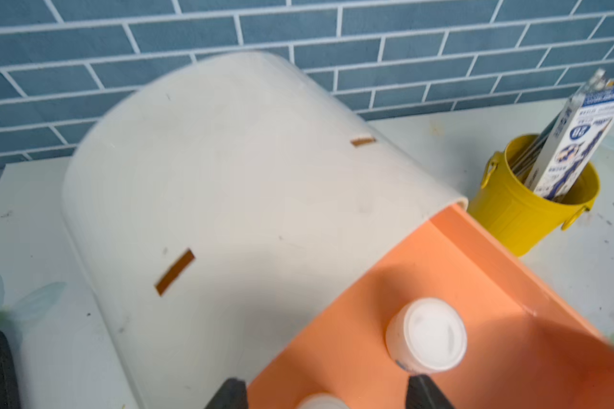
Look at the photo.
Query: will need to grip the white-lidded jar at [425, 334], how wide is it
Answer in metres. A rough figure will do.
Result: Around 0.04 metres, I'd say.
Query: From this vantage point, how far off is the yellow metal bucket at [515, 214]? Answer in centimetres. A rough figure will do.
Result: It's 36 centimetres away.
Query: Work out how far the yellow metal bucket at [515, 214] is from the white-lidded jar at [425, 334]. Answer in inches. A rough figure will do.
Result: My estimate is 10 inches.
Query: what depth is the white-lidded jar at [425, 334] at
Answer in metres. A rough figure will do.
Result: Close to 0.16 metres.
